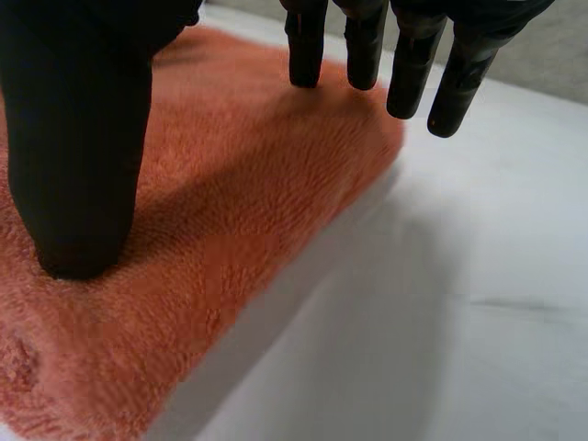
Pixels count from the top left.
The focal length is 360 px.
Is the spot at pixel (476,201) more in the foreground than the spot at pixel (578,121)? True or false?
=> True.
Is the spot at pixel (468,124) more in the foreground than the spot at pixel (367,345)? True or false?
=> False.
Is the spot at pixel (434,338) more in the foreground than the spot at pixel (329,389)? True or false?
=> False.
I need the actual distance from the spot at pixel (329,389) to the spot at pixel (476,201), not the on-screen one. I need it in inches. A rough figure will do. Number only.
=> 6
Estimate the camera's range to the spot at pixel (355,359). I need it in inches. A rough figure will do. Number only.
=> 5
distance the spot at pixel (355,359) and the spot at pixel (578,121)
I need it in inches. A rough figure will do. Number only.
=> 18
